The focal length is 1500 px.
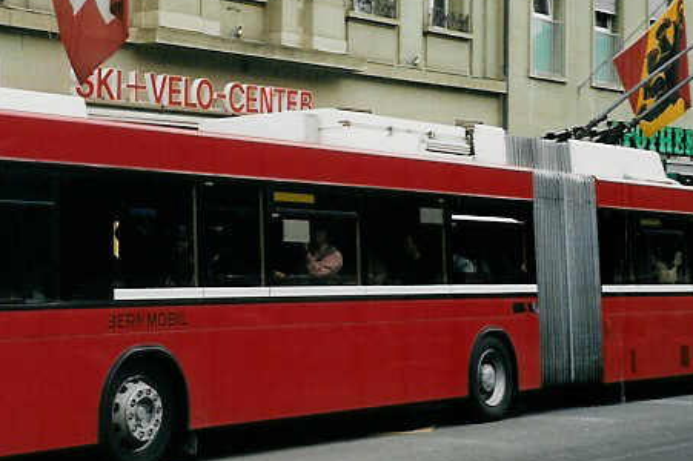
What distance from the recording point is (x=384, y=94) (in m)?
25.7

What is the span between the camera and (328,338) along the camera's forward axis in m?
14.1

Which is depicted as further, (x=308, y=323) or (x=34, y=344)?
(x=308, y=323)

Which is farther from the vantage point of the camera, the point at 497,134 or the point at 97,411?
the point at 497,134

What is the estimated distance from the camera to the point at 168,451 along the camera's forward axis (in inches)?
510

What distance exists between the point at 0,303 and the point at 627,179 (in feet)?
35.1

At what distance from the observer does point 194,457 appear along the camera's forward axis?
1303 centimetres

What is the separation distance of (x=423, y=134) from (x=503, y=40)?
42.7 ft

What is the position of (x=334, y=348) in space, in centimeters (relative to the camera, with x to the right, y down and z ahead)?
(-12, 110, 1423)

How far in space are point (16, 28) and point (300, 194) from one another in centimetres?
653

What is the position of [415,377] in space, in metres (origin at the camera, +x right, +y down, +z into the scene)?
(0.69, 1.48, 15.36)

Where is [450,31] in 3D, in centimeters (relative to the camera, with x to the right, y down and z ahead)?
(189, -360, 2722)

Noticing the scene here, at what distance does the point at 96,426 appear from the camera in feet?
37.9

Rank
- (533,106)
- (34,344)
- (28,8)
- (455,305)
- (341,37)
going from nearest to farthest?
(34,344) → (455,305) → (28,8) → (341,37) → (533,106)

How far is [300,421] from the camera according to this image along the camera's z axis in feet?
53.7

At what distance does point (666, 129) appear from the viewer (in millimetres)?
33961

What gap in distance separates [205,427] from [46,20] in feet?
26.7

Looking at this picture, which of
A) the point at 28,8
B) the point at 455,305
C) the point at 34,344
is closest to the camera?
the point at 34,344

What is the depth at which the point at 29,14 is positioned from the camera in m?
18.8

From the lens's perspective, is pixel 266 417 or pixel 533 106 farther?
pixel 533 106

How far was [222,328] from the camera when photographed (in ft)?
42.2

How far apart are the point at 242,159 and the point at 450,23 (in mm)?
14815

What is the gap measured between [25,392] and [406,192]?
5484mm
